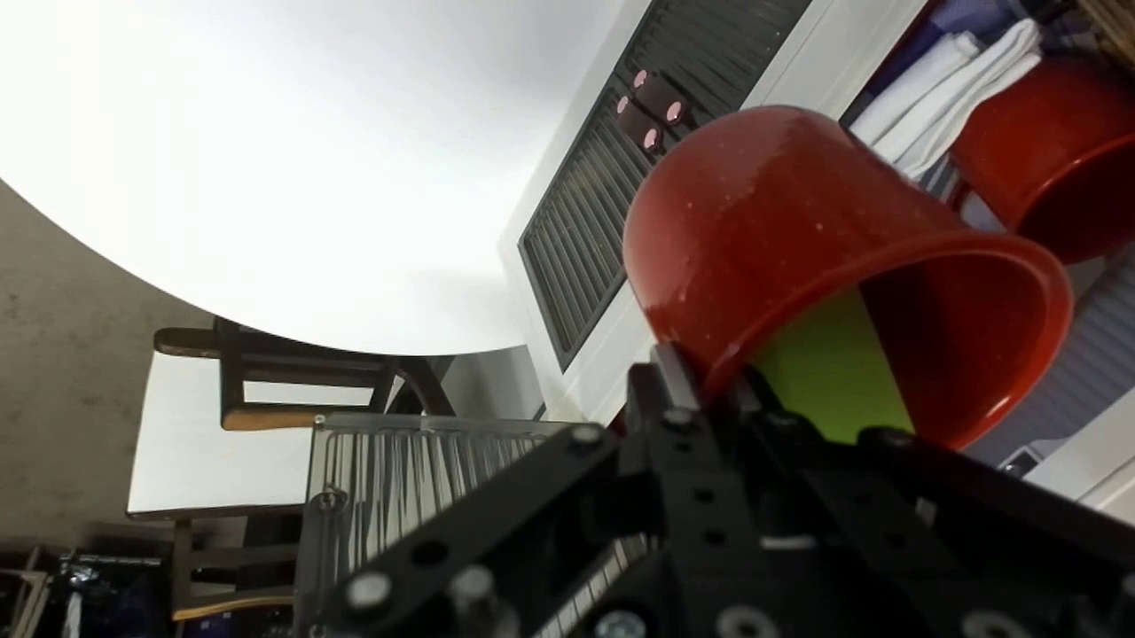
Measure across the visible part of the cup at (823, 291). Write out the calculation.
Physical size ≈ 11.6 cm
Endpoints: (643, 183), (1014, 406)
Size in the image = √((1014 - 643)² + (406 - 183)²) = 433 px
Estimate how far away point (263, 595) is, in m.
1.255
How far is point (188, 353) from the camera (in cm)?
109.4
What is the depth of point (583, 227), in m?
0.607
